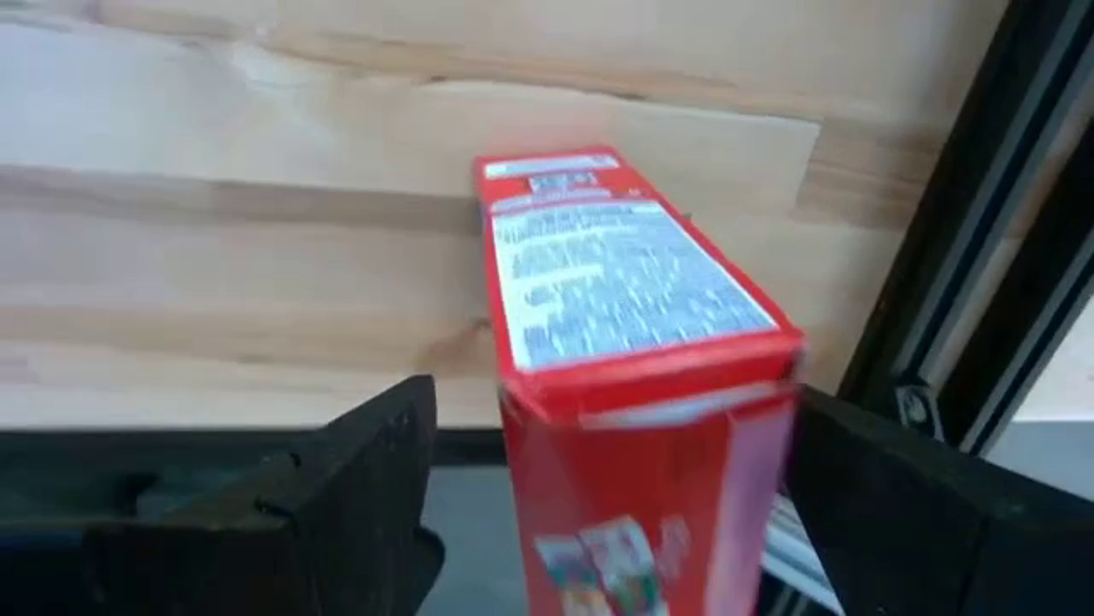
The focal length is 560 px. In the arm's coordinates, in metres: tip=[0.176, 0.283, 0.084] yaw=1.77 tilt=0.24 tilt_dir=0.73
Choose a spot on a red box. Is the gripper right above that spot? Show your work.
Red box: pixel (652, 348)
Where the gripper would land: (609, 401)
Gap right in the picture ≈ 0.001 m
Gap up in the picture ≈ 0.026 m
Picture right, in the arm's axes = (cos(yaw), sin(yaw)) = (cos(1.77), sin(1.77)) = (-0.198, 0.980)
Picture up, in the arm's axes = (-sin(yaw), cos(yaw)) = (-0.980, -0.198)
Move = gap right * picture right + gap up * picture up = 0.001 * (-0.198, 0.980) + 0.026 * (-0.980, -0.198) = (-0.026, -0.004) m
Goal = tip + move = (0.176, 0.283) + (-0.026, -0.004) = (0.150, 0.279) m
Distance to move = sqrt((-0.026)^2 + (-0.004)^2) = 0.026 m
Lined up (within 0.02 m)? 0.026 >= 0.02, so no
